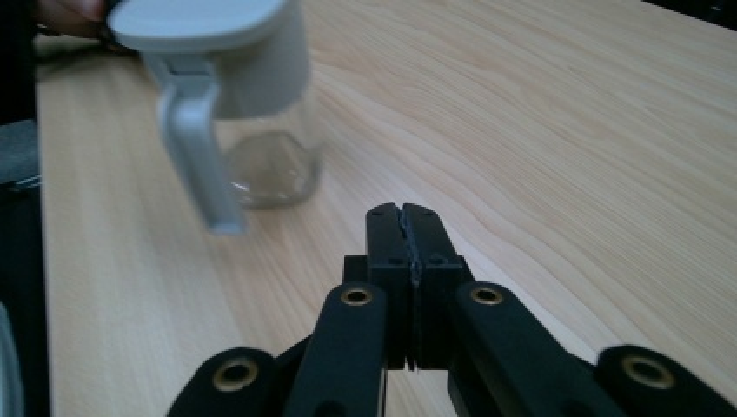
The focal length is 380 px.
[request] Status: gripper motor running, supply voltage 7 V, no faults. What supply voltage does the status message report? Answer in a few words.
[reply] 7 V
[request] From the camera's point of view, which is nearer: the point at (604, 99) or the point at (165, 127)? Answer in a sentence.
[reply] The point at (165, 127) is closest.
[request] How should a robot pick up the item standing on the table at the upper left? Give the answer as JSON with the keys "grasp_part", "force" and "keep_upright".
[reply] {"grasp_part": "handle", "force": "gentle but firm", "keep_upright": true}
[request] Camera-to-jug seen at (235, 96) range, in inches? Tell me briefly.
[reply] 6.8 inches.
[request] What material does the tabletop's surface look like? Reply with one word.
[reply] Wood
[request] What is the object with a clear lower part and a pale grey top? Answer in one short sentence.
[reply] It is a lidded container with a handle, like a seasoning jar.
